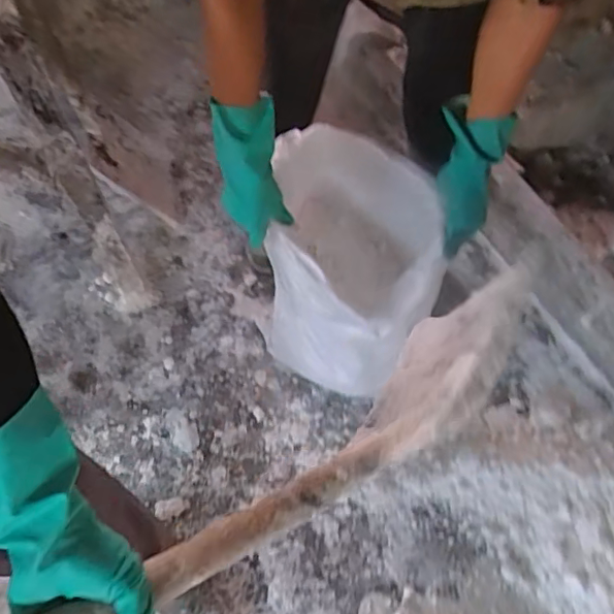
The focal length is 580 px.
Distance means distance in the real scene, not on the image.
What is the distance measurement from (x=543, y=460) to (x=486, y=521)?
166 mm

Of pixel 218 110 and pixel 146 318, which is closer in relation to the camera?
pixel 218 110

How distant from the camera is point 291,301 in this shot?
1.098m

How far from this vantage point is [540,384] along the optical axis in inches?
50.42

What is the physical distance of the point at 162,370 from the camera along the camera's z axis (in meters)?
1.329

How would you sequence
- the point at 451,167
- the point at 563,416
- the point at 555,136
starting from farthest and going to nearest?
1. the point at 555,136
2. the point at 563,416
3. the point at 451,167

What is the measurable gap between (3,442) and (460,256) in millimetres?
1235

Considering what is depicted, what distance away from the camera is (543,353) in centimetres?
128.6

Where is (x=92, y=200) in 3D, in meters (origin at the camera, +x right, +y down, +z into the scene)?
(-0.394, -0.195, 1.063)

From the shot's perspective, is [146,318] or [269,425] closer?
[269,425]

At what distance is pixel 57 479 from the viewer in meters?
0.433

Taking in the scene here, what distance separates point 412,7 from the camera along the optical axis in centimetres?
99.0

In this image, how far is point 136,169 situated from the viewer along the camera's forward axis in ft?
5.043

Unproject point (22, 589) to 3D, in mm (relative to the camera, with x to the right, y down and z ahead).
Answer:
(-221, 220, 448)

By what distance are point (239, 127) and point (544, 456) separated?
34.20 inches

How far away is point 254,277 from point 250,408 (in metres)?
0.333

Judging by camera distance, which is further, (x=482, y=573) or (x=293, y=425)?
(x=293, y=425)

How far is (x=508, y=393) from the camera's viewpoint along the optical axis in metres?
1.296

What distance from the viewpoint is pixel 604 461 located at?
44.89 inches

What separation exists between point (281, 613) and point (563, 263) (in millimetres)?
891

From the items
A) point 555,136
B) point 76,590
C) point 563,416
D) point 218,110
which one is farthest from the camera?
point 555,136

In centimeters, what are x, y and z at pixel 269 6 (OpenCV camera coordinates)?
(-6.7, -54.3, 105.5)

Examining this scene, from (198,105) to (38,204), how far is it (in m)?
0.567
